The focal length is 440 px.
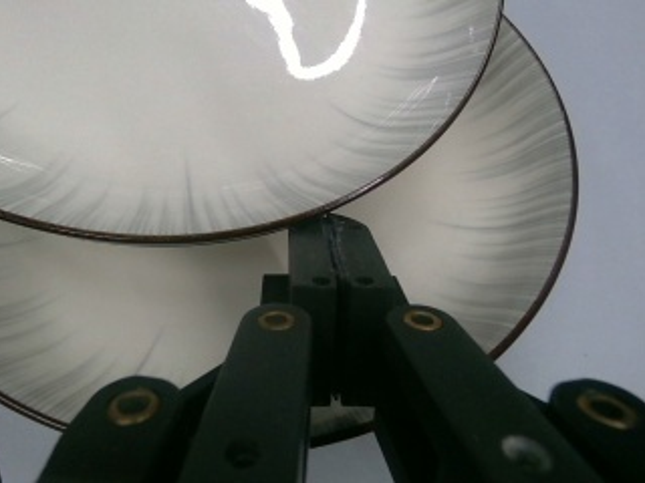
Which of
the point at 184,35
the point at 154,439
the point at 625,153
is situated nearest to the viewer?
the point at 154,439

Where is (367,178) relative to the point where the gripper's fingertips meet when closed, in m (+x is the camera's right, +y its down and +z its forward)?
(0.012, -0.025, 0.004)

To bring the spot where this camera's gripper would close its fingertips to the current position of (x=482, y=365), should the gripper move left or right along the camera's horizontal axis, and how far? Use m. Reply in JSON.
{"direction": "right", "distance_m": 0.021}

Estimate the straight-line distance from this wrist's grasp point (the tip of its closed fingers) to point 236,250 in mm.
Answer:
26

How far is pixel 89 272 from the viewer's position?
109mm

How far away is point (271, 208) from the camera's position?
0.117 meters

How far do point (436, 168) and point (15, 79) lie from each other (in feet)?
0.409

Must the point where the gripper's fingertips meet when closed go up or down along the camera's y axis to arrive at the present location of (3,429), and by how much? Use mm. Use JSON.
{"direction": "down", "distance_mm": 33}

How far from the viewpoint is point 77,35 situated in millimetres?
126

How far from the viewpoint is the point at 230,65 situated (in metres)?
0.142

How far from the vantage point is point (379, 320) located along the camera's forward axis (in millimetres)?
76

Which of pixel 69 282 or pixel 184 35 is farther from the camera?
pixel 184 35

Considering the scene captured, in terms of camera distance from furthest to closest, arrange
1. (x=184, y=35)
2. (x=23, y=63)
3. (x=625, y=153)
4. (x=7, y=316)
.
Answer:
(x=625, y=153) > (x=184, y=35) > (x=23, y=63) > (x=7, y=316)

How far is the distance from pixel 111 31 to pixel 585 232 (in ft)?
0.554

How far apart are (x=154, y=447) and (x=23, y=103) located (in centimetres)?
10.9

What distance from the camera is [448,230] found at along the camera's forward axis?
0.422ft

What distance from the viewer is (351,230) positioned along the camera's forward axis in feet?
0.329

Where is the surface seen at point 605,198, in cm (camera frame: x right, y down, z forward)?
(10.2, -1.6, 16.5)

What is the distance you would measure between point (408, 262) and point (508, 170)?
0.133 feet

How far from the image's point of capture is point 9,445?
0.089m

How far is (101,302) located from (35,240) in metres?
0.024

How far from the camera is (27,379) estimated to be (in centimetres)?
9.0

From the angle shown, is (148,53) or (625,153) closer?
(148,53)

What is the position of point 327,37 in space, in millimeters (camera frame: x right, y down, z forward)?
(2, -71, 152)

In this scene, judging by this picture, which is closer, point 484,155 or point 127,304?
point 127,304

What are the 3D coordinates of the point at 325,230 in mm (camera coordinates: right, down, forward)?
(1, -3, 101)

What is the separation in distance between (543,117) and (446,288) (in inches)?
2.28
